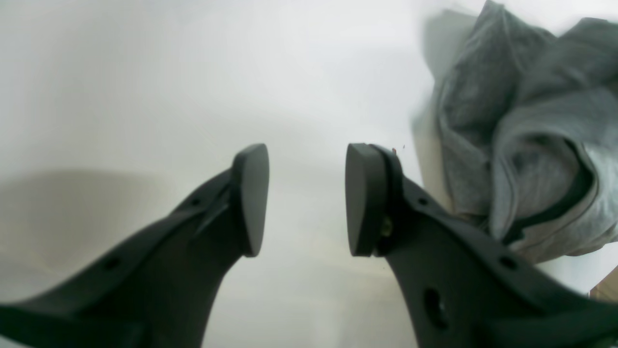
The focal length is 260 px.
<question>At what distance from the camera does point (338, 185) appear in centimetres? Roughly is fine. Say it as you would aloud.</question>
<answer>twenty centimetres</answer>
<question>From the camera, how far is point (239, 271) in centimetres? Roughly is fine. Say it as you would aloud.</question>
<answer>seventeen centimetres</answer>
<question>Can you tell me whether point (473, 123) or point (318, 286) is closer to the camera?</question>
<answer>point (318, 286)</answer>
